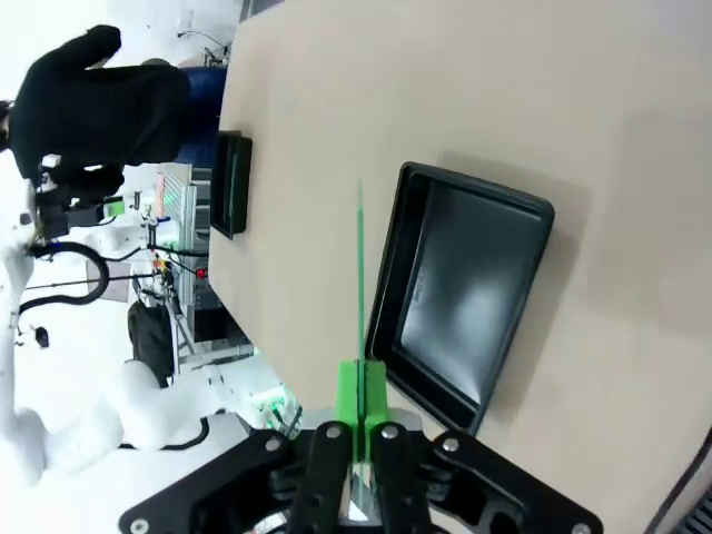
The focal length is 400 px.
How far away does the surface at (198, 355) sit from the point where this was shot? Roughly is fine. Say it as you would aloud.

eighty-three inches

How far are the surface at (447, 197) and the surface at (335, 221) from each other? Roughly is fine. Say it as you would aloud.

seven inches

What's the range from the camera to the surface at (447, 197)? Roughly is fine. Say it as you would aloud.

thirteen inches

